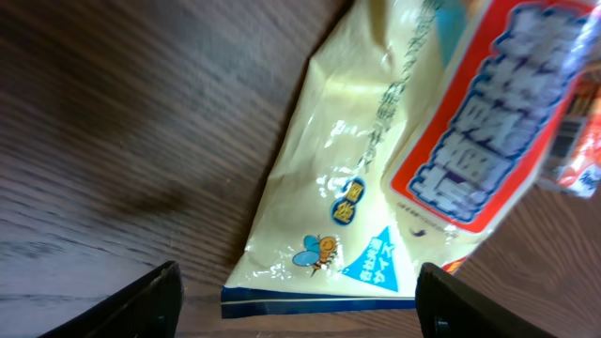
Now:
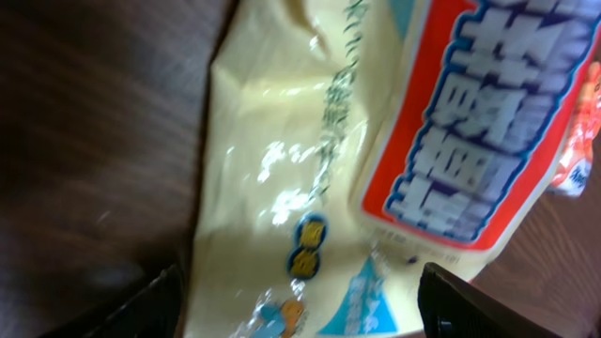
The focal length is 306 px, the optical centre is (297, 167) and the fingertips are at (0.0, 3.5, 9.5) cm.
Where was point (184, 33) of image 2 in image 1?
[295, 39]
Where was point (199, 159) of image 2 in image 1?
[286, 122]
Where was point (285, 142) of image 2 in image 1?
[348, 122]
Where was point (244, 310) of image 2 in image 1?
[296, 234]
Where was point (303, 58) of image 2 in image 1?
[375, 67]
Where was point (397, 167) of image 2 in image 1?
[423, 158]
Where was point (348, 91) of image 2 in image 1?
[397, 98]
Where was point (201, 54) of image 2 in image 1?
[302, 52]
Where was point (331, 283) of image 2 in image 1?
[359, 233]
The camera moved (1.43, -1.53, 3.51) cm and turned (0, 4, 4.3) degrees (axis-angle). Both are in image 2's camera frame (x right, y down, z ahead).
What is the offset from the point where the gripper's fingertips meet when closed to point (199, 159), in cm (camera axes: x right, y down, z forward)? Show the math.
Same point in image 1: (286, 122)
Lens distortion: small
With the camera's turn undone = (286, 122) rotated by (0, -4, -4.3) degrees = (261, 124)
Shift in x = 261 - 199 = 62 px
Pixels from centre = 261 - 297 = -36 px
Depth = (focal length * move right - pixels from centre * move ahead) / shift = (306 * 1.43 - (-36) * 3.51) / 62 = (437.58 - (-126.36)) / 62 = 563.94 / 62 = 9.1 cm
Right of the camera = (x - centre x) * depth / focal length = (199 - 297) * 9.1 / 306 = -2.9 cm
Down from the camera = (y - centre y) * depth / focal length = (159 - 167) * 9.1 / 306 = -0.2 cm
From the fingertips = (right, down, depth) - fingertips = (-2.9, -0.2, 9.1) - (0.0, 3.5, 9.5) = (-2.9, -3.7, -0.4) cm
Would the fingertips close on that exact spot? no
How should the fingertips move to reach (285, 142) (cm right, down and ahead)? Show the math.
Same point in image 1: (348, 122)
Lens distortion: small
With the camera's turn undone = (348, 122) rotated by (0, -4, -4.3) degrees = (323, 120)
Shift in x = 323 - 285 = 38 px
Pixels from centre = 323 - 297 = 26 px
Depth = (focal length * move right - pixels from centre * move ahead) / shift = (306 * 1.43 - 26 * 3.51) / 38 = (437.58 - 91.26) / 38 = 346.32 / 38 = 9.1 cm
Right of the camera = (x - centre x) * depth / focal length = (285 - 297) * 9.1 / 306 = -0.4 cm
Down from the camera = (y - centre y) * depth / focal length = (142 - 167) * 9.1 / 306 = -0.7 cm
From the fingertips = (right, down, depth) - fingertips = (-0.4, -0.7, 9.1) - (0.0, 3.5, 9.5) = (-0.4, -4.2, -0.4) cm
Would the fingertips close on that exact spot? no
